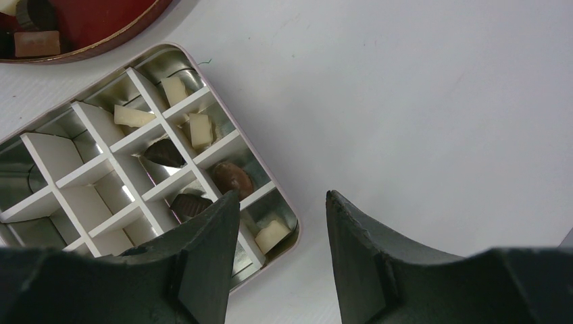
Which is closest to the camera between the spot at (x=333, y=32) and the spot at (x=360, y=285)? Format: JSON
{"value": "spot at (x=360, y=285)"}
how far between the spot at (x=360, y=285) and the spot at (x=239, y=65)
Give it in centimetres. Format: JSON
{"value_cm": 23.6}
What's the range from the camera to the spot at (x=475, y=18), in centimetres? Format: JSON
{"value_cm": 28.3}
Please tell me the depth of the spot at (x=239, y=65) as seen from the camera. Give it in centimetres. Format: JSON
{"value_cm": 27.2}
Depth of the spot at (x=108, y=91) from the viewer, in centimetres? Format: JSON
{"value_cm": 22.7}
